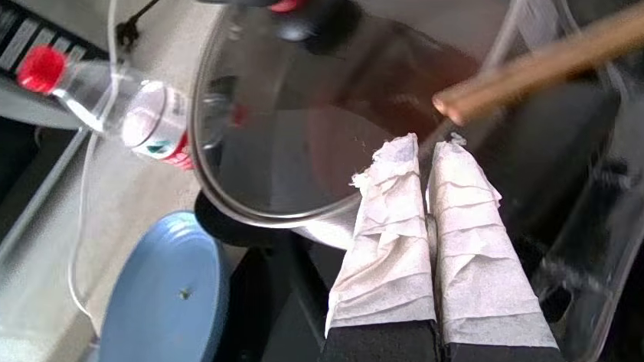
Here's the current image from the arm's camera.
farther from viewpoint the spot at <17, 197> vs the spot at <570, 216> = spot at <17, 197>
the spot at <202, 29> z distance from camera (inches) = 25.5
depth at the spot at <635, 136> (inches) = 8.2
depth order the spot at <135, 293> vs the spot at <411, 314> - farther = spot at <135, 293>
the spot at <165, 296> distance from viewpoint (inches) = 20.6
the spot at <202, 29> to the spot at <135, 293> dist (inches) = 13.0
